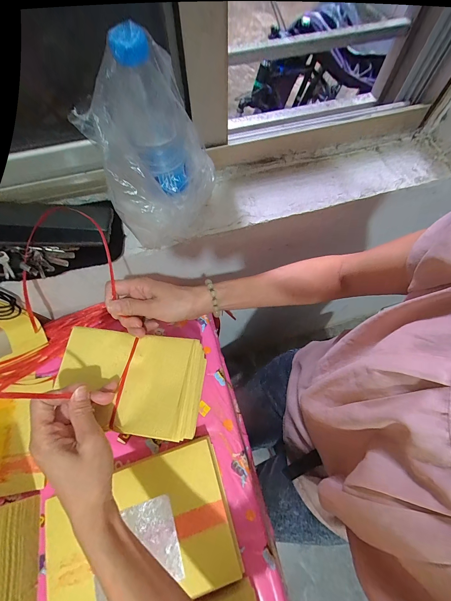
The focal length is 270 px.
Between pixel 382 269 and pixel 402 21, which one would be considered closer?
pixel 382 269

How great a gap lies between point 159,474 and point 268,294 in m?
0.29

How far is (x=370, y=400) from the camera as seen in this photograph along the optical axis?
0.802 feet

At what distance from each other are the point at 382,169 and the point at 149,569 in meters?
0.61

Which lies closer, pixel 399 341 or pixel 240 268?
pixel 399 341

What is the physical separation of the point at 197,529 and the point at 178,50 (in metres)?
0.58

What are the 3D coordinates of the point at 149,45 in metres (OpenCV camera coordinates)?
(-0.066, -0.224, 0.233)

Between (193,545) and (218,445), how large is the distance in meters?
0.12

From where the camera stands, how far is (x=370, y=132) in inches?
17.37

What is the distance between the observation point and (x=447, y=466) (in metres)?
0.17

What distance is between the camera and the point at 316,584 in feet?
2.98

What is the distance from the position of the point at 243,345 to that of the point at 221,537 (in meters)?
0.91

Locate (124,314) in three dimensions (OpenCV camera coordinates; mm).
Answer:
(-127, 17, 333)

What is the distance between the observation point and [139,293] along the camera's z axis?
0.34 metres

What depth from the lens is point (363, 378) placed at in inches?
9.81

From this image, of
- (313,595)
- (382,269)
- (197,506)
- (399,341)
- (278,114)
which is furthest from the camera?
(313,595)

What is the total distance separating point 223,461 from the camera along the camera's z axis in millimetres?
408

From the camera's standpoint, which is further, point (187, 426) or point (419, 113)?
point (419, 113)

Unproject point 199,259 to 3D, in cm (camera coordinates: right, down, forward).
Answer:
(-4.6, -7.3, 47.0)

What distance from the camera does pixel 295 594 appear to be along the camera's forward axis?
0.89 meters

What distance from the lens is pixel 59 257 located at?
37.3 cm

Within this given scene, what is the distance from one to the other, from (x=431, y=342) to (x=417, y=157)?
41.7 centimetres

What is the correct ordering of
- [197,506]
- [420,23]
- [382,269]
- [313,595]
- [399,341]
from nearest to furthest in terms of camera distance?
[399,341]
[382,269]
[197,506]
[420,23]
[313,595]
